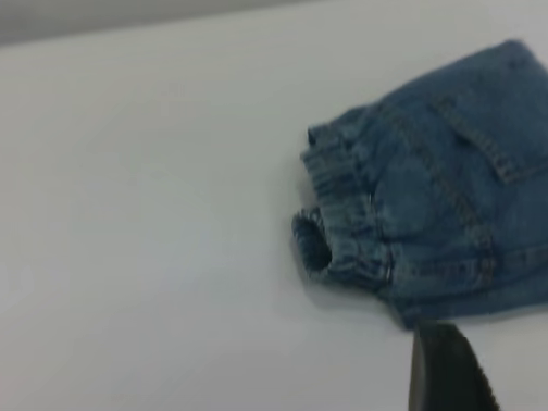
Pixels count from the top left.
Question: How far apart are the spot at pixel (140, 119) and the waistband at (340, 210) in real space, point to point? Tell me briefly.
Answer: I'd say 22.8cm.

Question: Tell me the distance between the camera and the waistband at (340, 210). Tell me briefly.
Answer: I'd estimate 54.4cm.

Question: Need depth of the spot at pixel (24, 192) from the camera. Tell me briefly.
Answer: Close to 59.6cm.

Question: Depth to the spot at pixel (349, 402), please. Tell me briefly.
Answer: 47.0cm from the camera.

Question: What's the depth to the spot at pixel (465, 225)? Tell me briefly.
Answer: 50.3cm from the camera.

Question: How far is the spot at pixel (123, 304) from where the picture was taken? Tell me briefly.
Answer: Depth: 52.4cm.

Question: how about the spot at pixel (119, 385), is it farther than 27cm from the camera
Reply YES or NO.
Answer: YES

